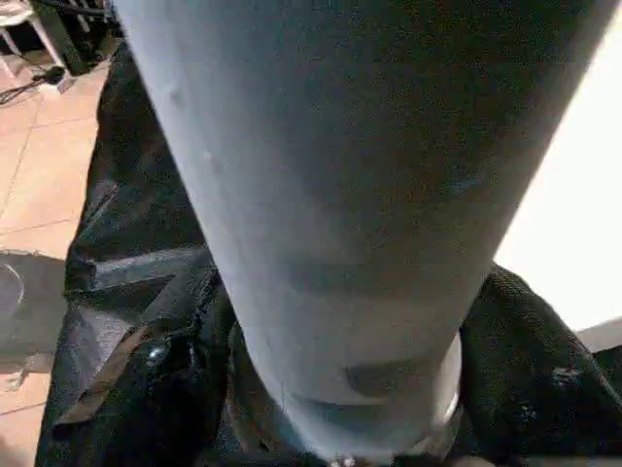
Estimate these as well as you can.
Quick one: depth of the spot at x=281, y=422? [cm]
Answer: Estimated at 8.3 centimetres.
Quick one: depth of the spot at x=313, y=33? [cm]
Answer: Estimated at 3.3 centimetres.
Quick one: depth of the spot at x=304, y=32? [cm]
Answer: Estimated at 3.3 centimetres.
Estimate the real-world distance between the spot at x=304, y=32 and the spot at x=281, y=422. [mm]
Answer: Somewhere around 76 millimetres.
